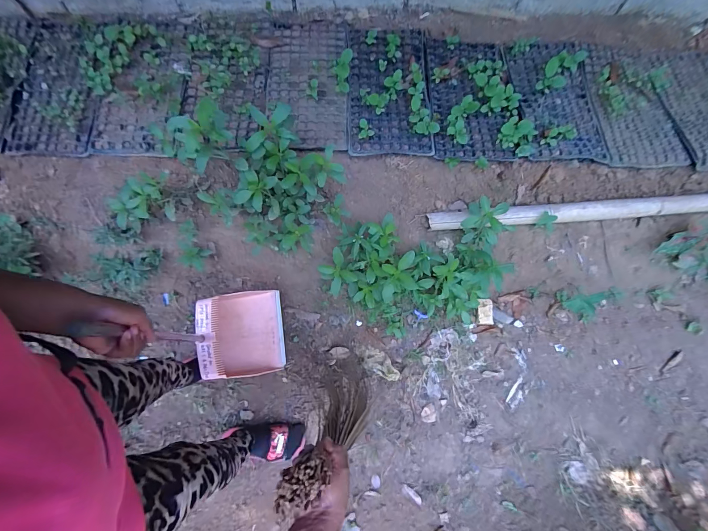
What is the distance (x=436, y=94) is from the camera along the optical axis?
47.79 inches

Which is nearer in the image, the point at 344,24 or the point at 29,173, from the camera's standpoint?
the point at 29,173

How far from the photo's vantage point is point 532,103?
1190 mm

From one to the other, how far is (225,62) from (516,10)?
1.16 metres

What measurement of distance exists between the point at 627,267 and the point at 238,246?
1.45 metres

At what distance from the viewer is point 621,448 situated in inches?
46.95

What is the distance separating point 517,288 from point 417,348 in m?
0.49

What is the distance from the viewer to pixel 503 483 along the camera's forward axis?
1136 millimetres

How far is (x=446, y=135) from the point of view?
1122mm

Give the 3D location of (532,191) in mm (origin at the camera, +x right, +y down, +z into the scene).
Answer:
(622, -256, 1174)

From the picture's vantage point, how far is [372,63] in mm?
1199

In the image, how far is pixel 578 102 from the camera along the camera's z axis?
1.22m

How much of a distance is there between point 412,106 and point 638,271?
1088 mm

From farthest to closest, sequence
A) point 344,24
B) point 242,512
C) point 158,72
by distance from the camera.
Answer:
point 344,24 → point 158,72 → point 242,512

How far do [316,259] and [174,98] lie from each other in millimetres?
724

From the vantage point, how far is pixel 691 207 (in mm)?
1167

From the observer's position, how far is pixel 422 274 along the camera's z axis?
1082 mm

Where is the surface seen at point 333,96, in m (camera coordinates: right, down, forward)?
(-0.072, -0.583, 1.161)

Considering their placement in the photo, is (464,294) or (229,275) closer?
(464,294)

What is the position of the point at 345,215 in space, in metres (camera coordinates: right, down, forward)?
(-0.027, -0.159, 1.063)

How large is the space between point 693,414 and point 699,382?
12.6 centimetres

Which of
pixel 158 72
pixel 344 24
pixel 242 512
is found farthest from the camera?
pixel 344 24
